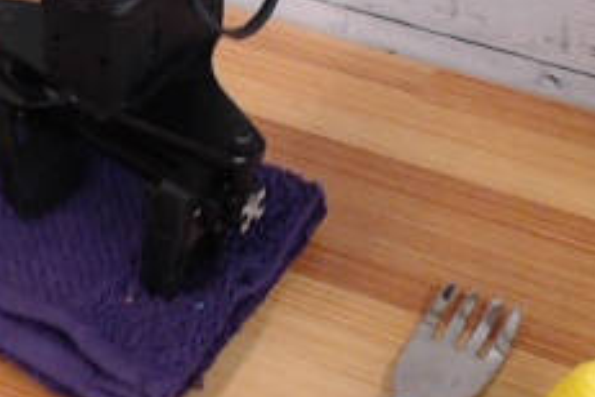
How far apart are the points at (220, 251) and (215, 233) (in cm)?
0.7
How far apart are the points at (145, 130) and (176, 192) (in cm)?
1.9
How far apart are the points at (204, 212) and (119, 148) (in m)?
0.03
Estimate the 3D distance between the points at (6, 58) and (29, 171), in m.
0.04
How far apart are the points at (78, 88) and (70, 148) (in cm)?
6.2
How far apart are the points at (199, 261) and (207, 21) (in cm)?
7.4
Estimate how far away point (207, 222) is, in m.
0.43
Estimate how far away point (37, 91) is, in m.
0.45
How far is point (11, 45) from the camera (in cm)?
44.0
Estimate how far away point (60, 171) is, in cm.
48.6
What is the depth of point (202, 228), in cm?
43.1
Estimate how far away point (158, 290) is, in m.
0.45
